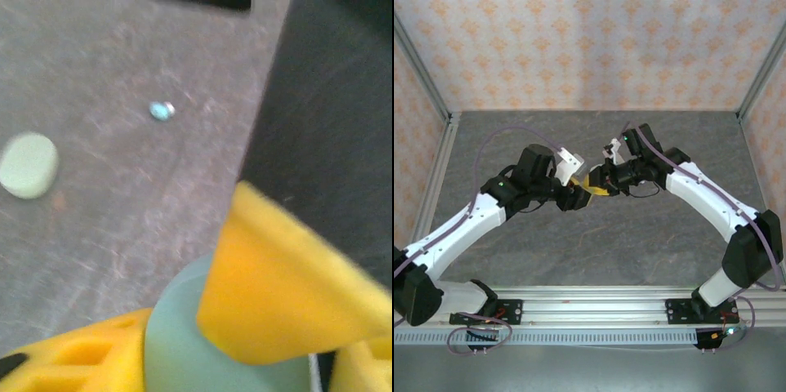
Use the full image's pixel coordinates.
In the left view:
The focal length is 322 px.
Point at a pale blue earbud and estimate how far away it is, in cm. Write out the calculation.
Position in the image: (161, 109)
Endpoints: (149, 111), (175, 111)
Size in the image = 175 - 149 = 26 px
Actual size ≈ 2.9 cm
Distance = focal length * actual size / size in the image = 322 * 2.9 / 26 = 35.9 cm
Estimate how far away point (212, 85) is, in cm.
41.9
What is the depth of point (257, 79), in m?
0.45
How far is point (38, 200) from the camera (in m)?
0.30
